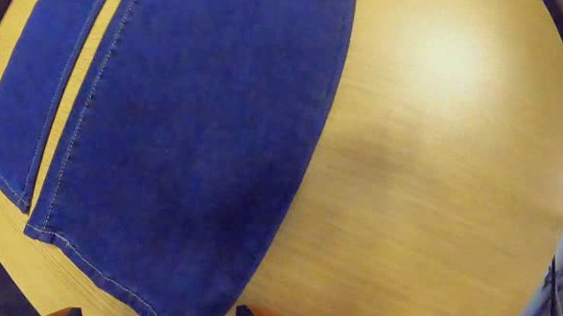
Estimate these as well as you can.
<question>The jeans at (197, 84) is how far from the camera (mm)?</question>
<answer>Around 172 mm.</answer>
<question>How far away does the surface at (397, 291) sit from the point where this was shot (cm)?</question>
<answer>13.4 cm or so.</answer>
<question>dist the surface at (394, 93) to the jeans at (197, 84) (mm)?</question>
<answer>It's about 111 mm.</answer>
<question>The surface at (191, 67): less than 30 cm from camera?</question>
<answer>yes</answer>
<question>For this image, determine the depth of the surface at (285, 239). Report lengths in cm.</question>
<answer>Roughly 15.2 cm from the viewpoint.</answer>
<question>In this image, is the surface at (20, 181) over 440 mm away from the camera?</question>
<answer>no</answer>
